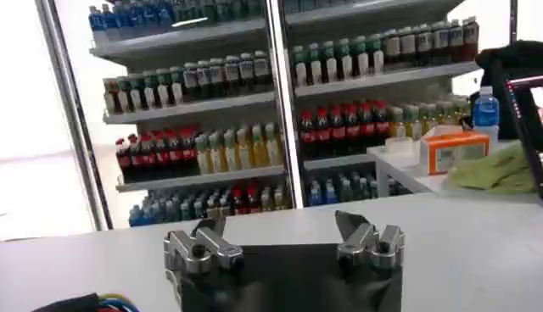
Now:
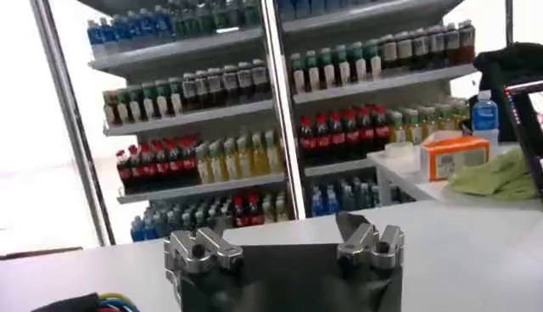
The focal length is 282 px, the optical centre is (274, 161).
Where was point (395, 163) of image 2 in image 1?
[395, 157]
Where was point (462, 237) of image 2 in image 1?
[460, 228]
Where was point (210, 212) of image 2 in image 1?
[209, 202]
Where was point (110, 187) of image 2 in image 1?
[109, 175]
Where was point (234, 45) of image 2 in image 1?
[237, 35]
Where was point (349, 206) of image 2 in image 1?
[347, 198]
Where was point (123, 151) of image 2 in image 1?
[123, 139]
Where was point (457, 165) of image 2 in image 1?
[457, 159]
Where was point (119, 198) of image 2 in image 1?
[118, 187]
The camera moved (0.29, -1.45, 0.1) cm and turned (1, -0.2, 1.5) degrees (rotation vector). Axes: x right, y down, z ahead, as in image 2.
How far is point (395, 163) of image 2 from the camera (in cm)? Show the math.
In image 1: (395, 157)
Lens distortion: small
With the camera's turn undone = (395, 157) rotated by (-1, 0.2, -1.5) degrees = (396, 159)
Shift in y = 159 - 163 = -4 px, too small to triangulate
Depth ≈ 98.8 cm
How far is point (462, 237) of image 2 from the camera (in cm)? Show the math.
In image 1: (460, 228)
Lens distortion: small
With the camera's turn undone = (460, 228) rotated by (-1, 0.2, -1.5) degrees = (464, 228)
Shift in y = 228 - 237 = -9 px, too small to triangulate
Depth ≈ 46.9 cm
